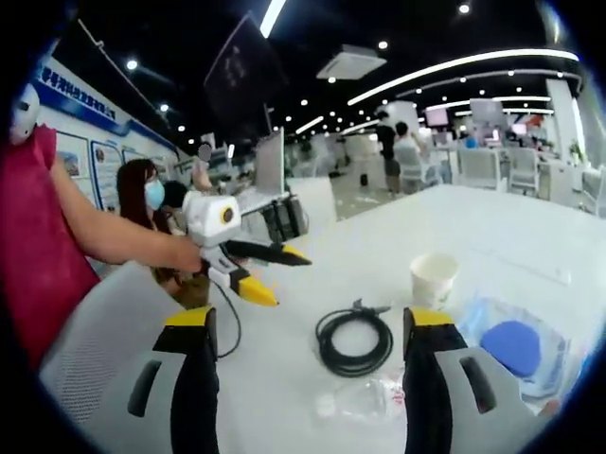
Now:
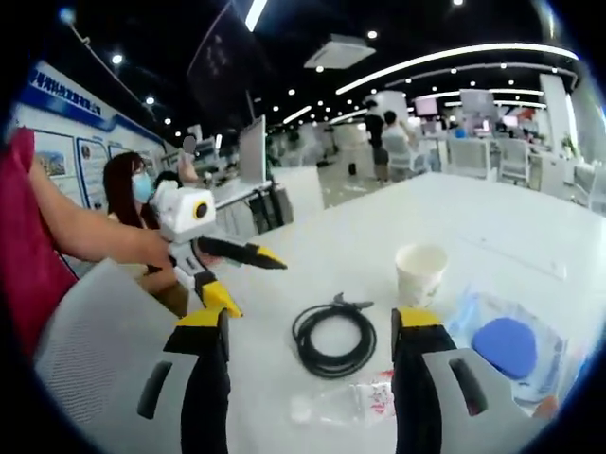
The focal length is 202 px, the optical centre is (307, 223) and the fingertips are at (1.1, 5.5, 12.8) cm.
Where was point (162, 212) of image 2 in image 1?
[191, 219]
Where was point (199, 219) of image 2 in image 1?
[226, 224]
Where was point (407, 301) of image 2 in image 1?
[421, 306]
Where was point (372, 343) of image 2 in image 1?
[389, 345]
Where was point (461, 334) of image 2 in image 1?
[470, 335]
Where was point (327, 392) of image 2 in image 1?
[348, 388]
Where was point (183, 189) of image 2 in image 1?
[208, 197]
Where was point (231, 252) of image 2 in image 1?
[258, 252]
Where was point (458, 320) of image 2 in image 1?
[468, 322]
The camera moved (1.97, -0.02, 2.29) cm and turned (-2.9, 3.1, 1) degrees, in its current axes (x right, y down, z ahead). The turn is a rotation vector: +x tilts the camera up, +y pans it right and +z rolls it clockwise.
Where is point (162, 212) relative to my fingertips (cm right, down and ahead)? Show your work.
Match in image 1: (191, 219)
Lens distortion: too large to triangulate
Depth ≈ 20.8 cm
Right of the camera ≈ -18.5 cm
Down from the camera ≈ -1.4 cm
Offset = (right, down, depth) - fingertips = (-18.5, -1.4, 20.8) - (1.1, 5.5, 12.8) = (-19.6, -6.9, 8.0) cm
Between the fingers? no
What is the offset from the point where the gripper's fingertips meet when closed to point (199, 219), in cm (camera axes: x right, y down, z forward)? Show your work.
Match in image 1: (226, 224)
Lens distortion: too large to triangulate
Depth ≈ 23.4 cm
Right of the camera ≈ -14.0 cm
Down from the camera ≈ -0.4 cm
Offset = (right, down, depth) - fingertips = (-14.0, -0.4, 23.4) - (1.1, 5.5, 12.8) = (-15.1, -5.9, 10.6) cm
Between the fingers? no
